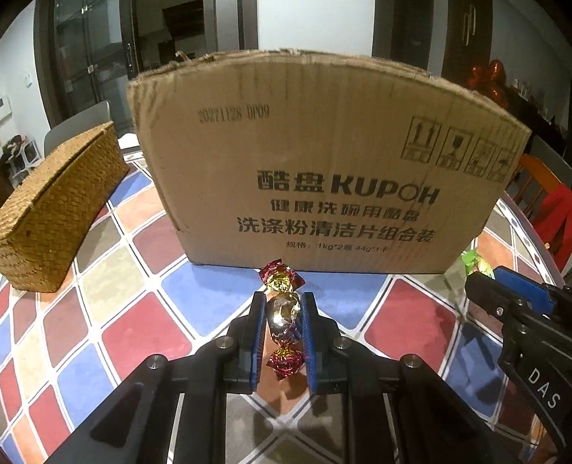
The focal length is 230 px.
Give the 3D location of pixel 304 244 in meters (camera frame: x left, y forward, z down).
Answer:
(-0.013, 0.156, 0.009)

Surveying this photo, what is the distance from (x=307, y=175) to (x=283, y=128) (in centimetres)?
2.7

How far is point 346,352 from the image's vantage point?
0.221 feet

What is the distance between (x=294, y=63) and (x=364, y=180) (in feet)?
0.219

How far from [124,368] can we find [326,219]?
0.181 m

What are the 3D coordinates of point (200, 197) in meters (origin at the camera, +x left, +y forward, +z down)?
(0.050, 0.129, -0.020)

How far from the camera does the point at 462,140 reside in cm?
8.5

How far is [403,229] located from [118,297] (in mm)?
234

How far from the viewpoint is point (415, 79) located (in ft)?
0.231

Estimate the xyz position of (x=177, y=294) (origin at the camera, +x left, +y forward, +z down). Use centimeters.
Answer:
(8.7, 16.7, 5.0)

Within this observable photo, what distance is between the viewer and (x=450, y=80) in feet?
4.890

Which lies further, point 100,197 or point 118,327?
point 100,197

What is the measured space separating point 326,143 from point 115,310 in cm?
20.4

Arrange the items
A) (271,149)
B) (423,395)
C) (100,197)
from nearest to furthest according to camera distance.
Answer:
(423,395), (271,149), (100,197)

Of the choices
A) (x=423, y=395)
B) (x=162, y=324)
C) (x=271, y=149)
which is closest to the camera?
(x=423, y=395)

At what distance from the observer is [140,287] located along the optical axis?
170 mm

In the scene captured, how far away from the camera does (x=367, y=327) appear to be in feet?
0.492

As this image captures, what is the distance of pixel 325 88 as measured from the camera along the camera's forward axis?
0.264 feet

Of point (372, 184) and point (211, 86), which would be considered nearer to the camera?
point (211, 86)

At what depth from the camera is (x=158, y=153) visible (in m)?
0.105

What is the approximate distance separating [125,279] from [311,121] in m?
0.201

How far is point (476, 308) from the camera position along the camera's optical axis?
151 millimetres

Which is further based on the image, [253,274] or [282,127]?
[253,274]
